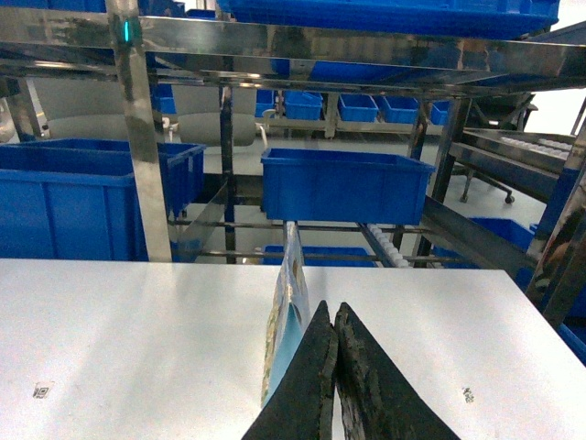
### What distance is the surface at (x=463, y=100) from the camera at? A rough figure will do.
~111 centimetres

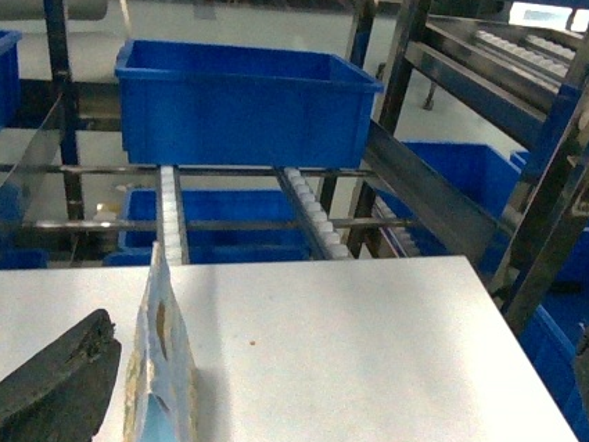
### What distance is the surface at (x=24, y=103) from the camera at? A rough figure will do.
~113 centimetres

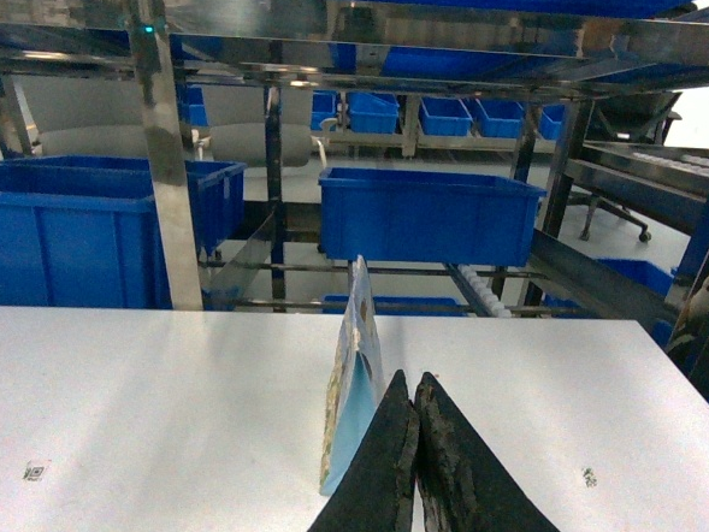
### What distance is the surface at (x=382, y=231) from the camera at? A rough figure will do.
~100 centimetres

